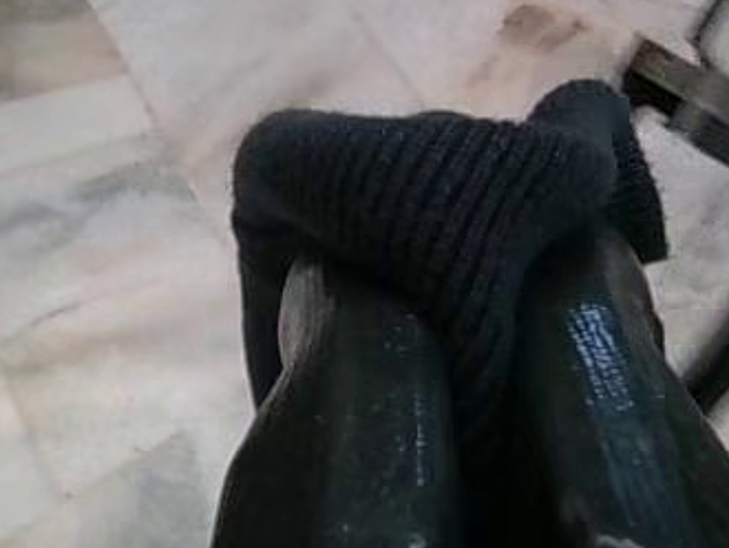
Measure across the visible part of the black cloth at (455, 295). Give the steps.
True size ≈ 2.7 cm
Edge pixels: (437, 114), (471, 455)
Size in pixels = √((471 - 437)² + (455 - 114)²) = 343 px
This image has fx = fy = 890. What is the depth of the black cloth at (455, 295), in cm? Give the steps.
Distance from the camera = focal length × true size / size in pixels = 890 × 2.7 / 343 = 7.0 cm
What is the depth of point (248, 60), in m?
1.187
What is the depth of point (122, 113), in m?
1.126
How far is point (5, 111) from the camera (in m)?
1.119
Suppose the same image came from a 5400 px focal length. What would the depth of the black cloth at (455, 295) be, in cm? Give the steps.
Distance from the camera = focal length × true size / size in pixels = 5400 × 2.7 / 343 = 42.5 cm
